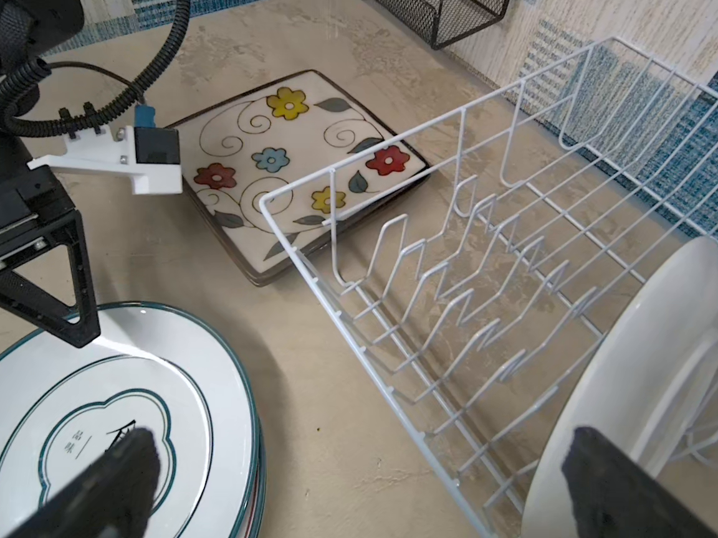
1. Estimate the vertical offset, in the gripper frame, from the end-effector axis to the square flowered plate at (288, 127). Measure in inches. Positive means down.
1.5
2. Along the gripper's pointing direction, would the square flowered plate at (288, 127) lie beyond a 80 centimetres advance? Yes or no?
no
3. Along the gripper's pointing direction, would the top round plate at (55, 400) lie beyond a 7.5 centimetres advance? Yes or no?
yes
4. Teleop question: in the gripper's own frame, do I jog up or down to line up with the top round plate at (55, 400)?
down
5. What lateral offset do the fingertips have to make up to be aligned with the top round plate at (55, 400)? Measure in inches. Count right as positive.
-8.8
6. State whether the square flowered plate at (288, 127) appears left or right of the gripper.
left
